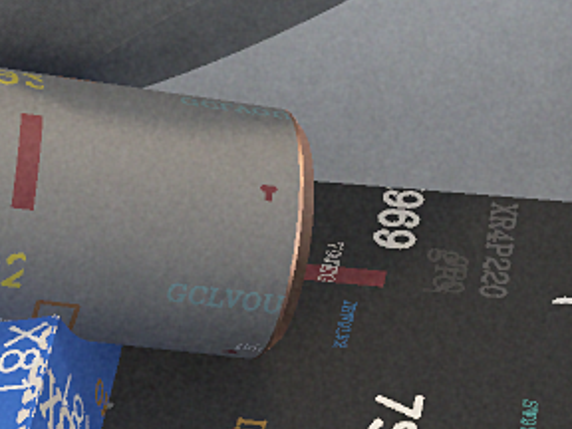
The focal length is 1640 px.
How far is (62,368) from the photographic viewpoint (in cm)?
39.8

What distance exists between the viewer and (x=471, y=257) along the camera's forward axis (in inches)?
18.62

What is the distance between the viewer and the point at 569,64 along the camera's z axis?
2.243 ft

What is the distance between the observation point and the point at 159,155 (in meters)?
0.396

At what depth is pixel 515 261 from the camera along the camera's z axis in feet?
1.545

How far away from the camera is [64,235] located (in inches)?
15.26

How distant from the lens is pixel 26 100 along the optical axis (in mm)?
395

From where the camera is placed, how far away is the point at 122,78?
0.492 metres
